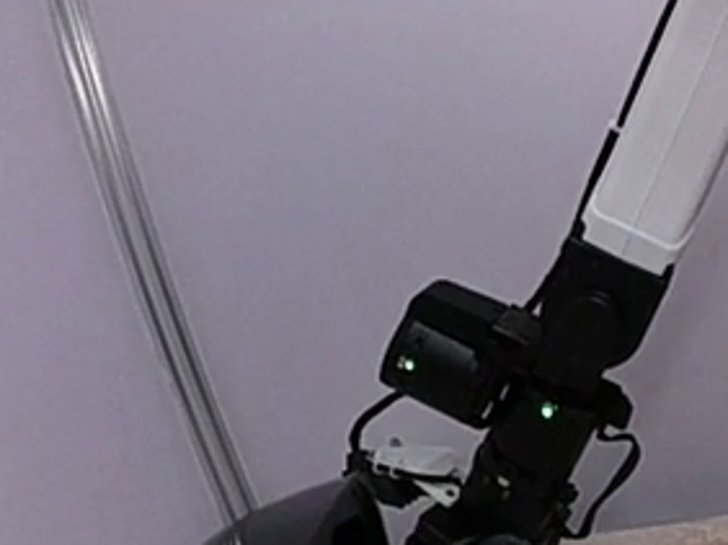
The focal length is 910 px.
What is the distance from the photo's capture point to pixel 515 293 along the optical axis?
788mm

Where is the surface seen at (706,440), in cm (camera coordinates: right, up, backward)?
(29.0, -14.2, -73.0)

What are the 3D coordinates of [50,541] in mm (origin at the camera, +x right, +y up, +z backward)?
(-294, -239, -784)

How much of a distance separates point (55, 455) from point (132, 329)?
6.85 inches

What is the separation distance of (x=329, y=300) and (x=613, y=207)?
47.5 centimetres

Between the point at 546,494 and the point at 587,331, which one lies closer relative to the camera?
the point at 587,331

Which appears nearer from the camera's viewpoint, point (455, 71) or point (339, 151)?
point (455, 71)

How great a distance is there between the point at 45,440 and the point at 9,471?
52 millimetres

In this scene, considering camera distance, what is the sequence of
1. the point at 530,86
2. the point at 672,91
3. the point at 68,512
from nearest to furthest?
1. the point at 672,91
2. the point at 530,86
3. the point at 68,512

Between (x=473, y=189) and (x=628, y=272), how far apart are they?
34.7 centimetres

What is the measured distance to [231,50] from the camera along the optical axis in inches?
34.03

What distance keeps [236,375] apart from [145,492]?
6.13 inches

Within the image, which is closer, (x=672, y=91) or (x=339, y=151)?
(x=672, y=91)

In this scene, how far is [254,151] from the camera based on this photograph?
880 millimetres

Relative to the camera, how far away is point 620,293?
45.1 centimetres

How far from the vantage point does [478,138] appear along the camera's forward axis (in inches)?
30.26

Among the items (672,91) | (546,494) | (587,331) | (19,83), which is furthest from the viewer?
(19,83)

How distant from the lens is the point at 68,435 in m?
0.836

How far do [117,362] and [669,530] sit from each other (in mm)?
560

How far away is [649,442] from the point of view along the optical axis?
0.756 metres

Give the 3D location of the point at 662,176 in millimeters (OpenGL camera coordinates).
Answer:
(142, 47, -421)

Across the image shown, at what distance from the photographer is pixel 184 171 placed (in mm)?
926

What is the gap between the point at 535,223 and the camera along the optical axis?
76.1 centimetres
